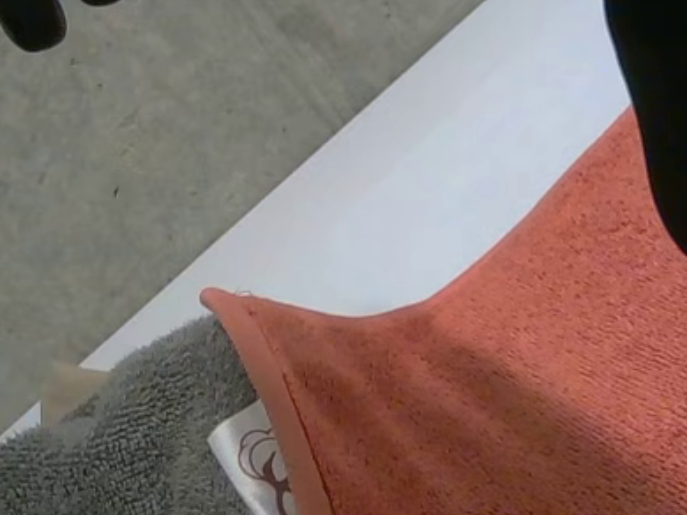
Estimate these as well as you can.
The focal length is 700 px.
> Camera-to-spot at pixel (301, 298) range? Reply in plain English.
From where the picture was taken, the spot at pixel (301, 298) is about 45 centimeters away.
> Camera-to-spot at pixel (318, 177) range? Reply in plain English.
From where the picture was taken, the spot at pixel (318, 177) is about 62 centimeters away.
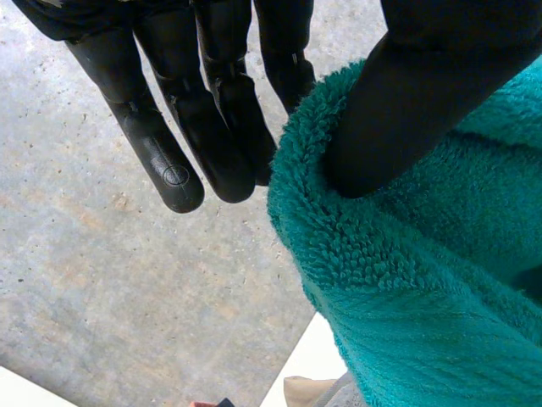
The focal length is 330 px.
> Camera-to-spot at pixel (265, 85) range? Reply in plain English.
From where the picture was taken, the spot at pixel (265, 85) is about 63 centimeters away.
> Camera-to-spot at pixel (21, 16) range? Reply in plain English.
From where the picture was taken, the spot at pixel (21, 16) is about 56 centimeters away.
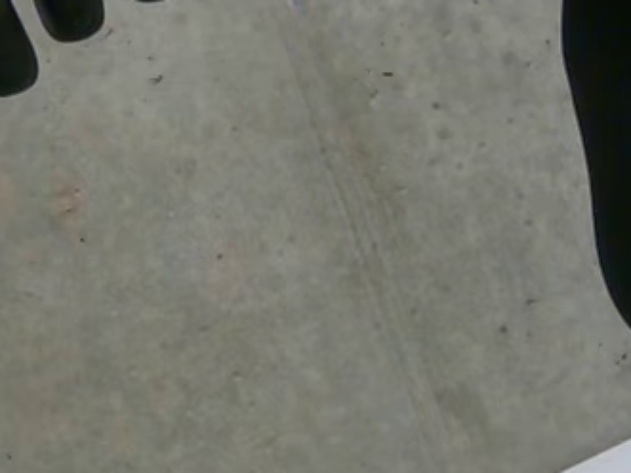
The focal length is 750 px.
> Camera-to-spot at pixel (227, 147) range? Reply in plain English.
From where the picture was taken, the spot at pixel (227, 147) is about 69 centimeters away.
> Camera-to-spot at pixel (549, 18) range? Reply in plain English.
From where the picture was taken, the spot at pixel (549, 18) is about 77 centimeters away.
